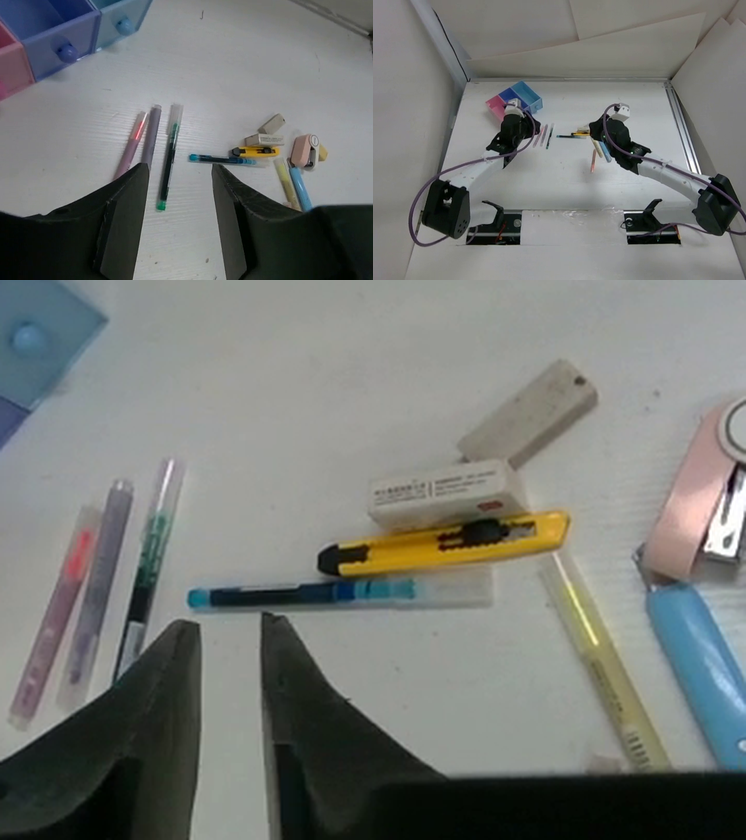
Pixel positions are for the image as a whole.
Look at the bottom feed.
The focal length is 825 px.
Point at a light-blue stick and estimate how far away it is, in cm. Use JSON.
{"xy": [713, 680], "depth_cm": 26.7}
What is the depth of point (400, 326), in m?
0.376
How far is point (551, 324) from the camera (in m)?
0.339
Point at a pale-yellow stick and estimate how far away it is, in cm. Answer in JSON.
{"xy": [599, 658], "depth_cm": 28.8}
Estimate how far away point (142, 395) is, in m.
0.449
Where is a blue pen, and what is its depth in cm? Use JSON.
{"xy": [321, 593], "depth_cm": 34.9}
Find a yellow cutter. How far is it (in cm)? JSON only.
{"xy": [441, 545], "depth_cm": 32.6}
